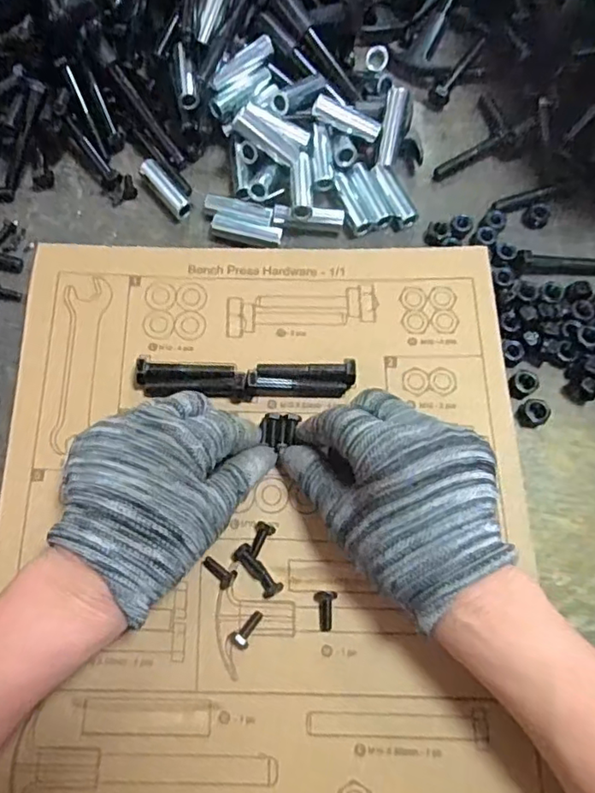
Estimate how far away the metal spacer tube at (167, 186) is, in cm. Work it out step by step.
Edge pixels: (142, 162), (187, 215)
Actual size ≈ 5.1 cm
Apparent size = √((187 − 142)² + (215 − 162)²) = 70 px
Focal length ≈ 580 px
Distance from the camera = focal length × actual size / apparent size = 580 × 5.1 / 70 = 42.3 cm
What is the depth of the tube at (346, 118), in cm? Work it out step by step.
Edge pixels: (313, 104), (379, 134)
Actual size ≈ 5.3 cm
Apparent size = √((379 − 313)² + (134 − 104)²) = 72 px
Distance from the camera = focal length × actual size / apparent size = 580 × 5.3 / 72 = 42.7 cm
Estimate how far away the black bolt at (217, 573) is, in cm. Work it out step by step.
Edge pixels: (202, 561), (234, 580)
Actual size ≈ 2.1 cm
Apparent size = √((234 − 202)² + (580 − 561)²) = 37 px
Distance from the camera = focal length × actual size / apparent size = 580 × 2.1 / 37 = 32.9 cm
